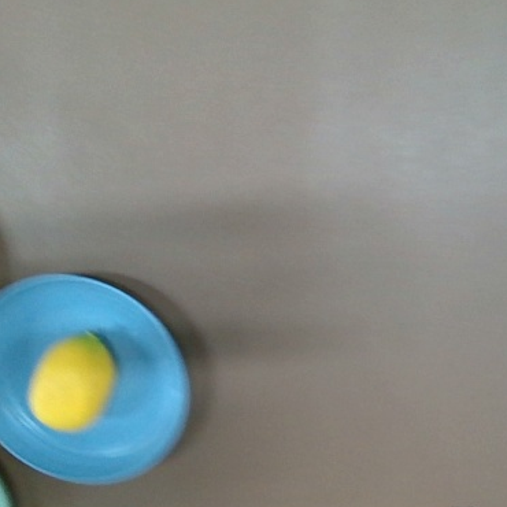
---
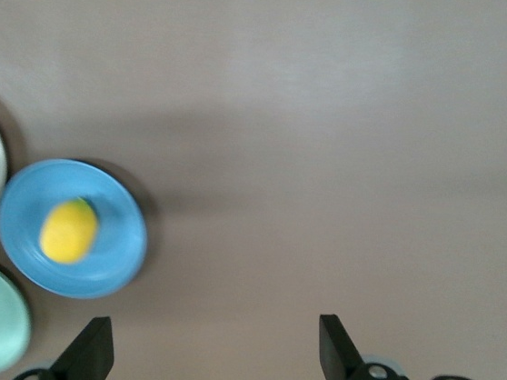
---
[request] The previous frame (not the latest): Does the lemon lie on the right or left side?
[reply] left
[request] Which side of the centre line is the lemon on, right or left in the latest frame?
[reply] left
